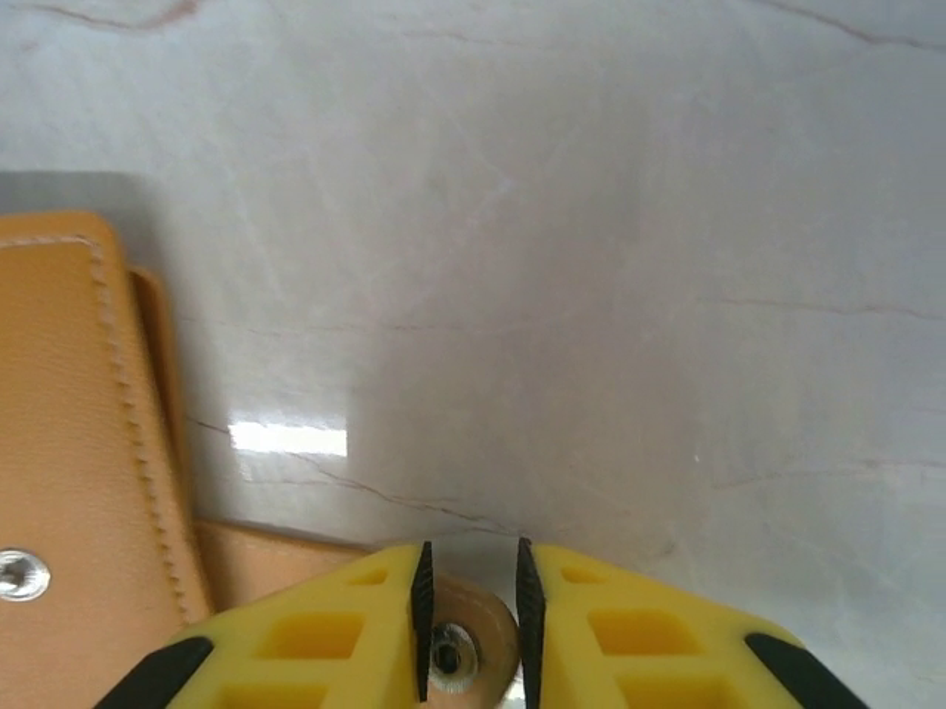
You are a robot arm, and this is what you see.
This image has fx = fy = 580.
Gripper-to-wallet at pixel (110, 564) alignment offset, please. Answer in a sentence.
It needs 6.0 centimetres left and 0.0 centimetres up.
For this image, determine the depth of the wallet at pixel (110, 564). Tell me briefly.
Roughly 9.4 centimetres from the viewpoint.
